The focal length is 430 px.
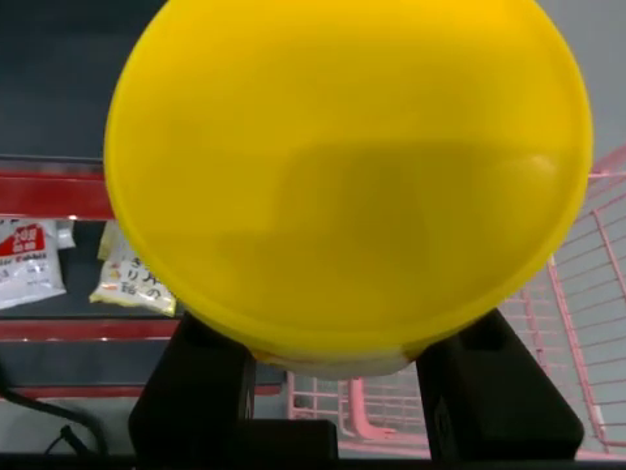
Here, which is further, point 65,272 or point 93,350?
point 93,350

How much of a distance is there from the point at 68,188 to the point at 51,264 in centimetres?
42.6

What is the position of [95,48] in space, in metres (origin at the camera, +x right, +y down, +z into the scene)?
(-0.183, -0.156, 0.351)

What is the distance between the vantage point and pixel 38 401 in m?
0.975

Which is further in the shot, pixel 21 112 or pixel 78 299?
pixel 78 299

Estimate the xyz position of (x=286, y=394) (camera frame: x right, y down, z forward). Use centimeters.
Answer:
(-6.9, 40.4, 107.4)

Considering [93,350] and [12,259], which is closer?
[12,259]

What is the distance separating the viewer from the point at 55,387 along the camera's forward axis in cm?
96.7

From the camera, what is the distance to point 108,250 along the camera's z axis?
2.231ft

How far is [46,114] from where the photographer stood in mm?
310

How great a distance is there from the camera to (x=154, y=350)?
1.035 metres

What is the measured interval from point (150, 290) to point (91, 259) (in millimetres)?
119

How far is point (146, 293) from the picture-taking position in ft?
2.167

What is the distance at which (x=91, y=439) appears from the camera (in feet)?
3.307

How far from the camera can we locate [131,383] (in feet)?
3.254

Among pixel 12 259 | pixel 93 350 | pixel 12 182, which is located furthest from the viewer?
pixel 93 350

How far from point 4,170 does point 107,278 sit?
0.397 m

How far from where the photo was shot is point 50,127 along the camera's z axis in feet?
1.001

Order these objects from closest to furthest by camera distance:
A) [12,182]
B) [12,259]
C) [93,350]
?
[12,182] < [12,259] < [93,350]

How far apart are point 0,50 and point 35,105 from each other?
71 mm

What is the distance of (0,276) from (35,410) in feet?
1.785

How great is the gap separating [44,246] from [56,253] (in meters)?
0.021

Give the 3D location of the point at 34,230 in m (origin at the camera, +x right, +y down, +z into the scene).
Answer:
(-0.440, -0.007, 0.653)
